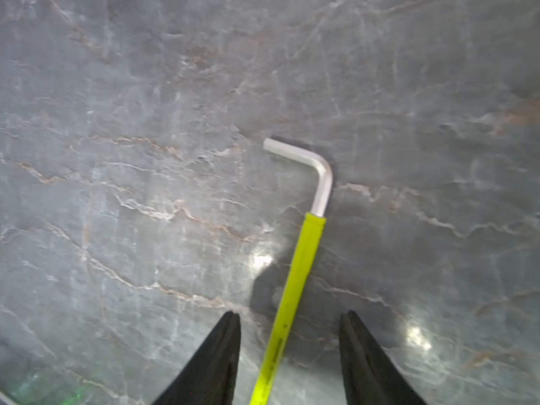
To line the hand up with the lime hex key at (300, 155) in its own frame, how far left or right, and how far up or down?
0.5 centimeters to the right, then 6.1 centimeters up.
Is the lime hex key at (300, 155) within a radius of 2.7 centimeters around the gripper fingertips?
No.
